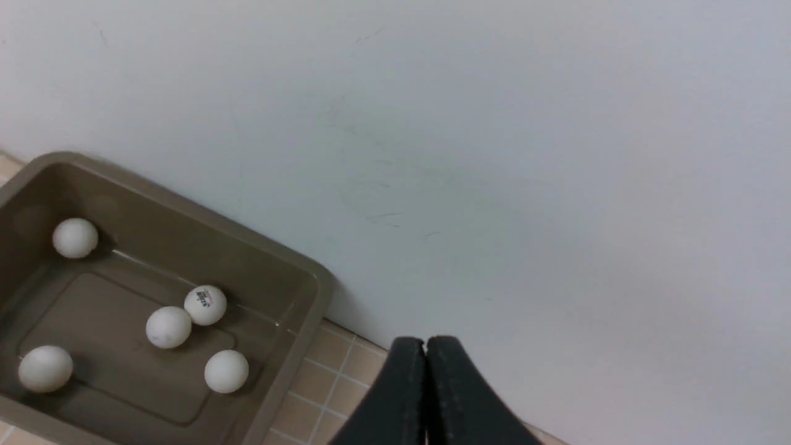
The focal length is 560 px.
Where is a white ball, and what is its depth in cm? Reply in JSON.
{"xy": [47, 365], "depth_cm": 47.2}
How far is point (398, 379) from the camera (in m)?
0.094
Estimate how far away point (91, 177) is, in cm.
52.4
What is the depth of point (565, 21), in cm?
29.4
